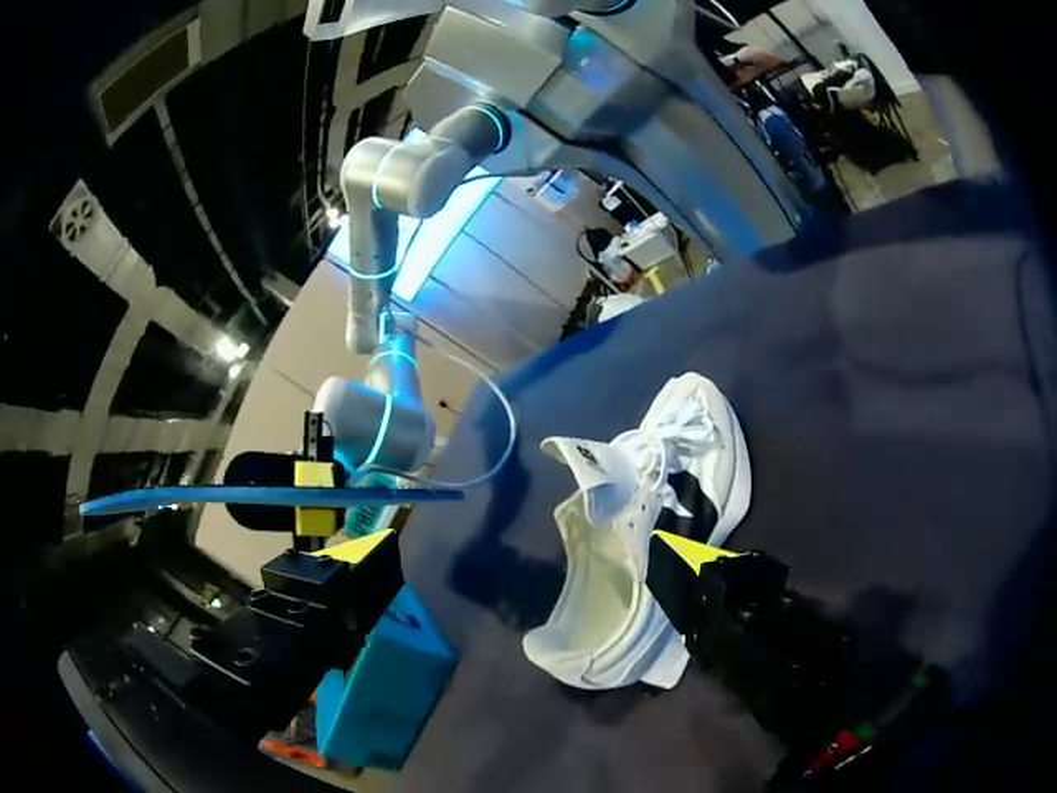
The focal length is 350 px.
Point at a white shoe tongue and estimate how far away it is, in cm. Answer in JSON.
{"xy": [603, 471], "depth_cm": 20.9}
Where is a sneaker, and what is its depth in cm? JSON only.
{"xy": [673, 474], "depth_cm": 24.1}
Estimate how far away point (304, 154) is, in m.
3.930
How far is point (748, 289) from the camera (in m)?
0.352
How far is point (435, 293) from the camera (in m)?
2.268
